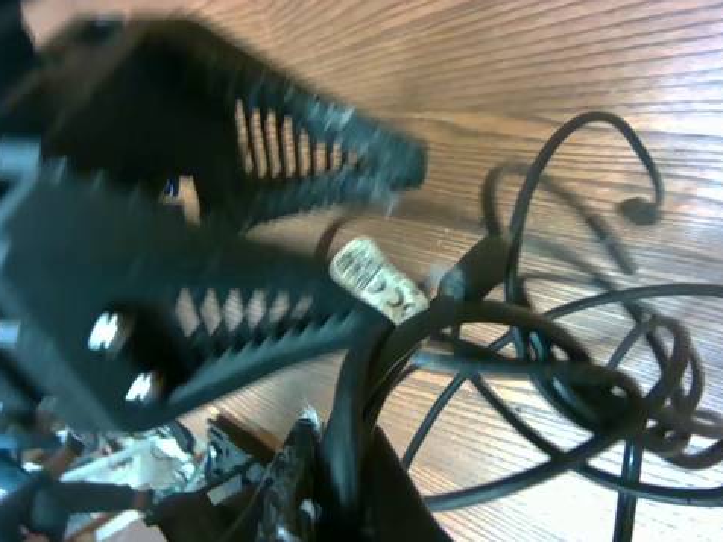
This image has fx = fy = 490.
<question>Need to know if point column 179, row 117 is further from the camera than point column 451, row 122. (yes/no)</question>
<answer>No.</answer>
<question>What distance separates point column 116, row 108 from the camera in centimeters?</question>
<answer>11.1 cm.</answer>
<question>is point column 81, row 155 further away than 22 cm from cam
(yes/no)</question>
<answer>No.</answer>
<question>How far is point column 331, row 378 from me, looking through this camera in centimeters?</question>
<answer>47.4 cm.</answer>
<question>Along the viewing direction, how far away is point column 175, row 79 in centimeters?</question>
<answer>12.9 cm.</answer>
